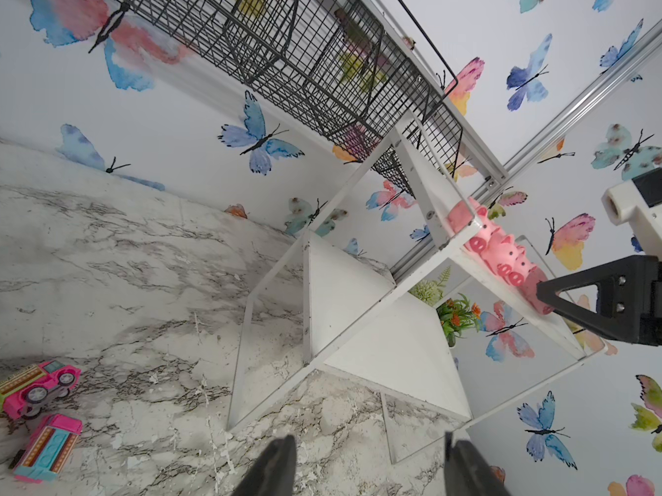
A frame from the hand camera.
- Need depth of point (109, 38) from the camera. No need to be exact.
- 42 centimetres
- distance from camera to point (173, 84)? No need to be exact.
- 47 centimetres
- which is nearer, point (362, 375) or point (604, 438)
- Point (362, 375)
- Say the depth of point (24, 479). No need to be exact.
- 28 centimetres
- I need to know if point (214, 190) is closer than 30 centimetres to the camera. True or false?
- False
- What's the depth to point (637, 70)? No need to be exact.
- 65 centimetres
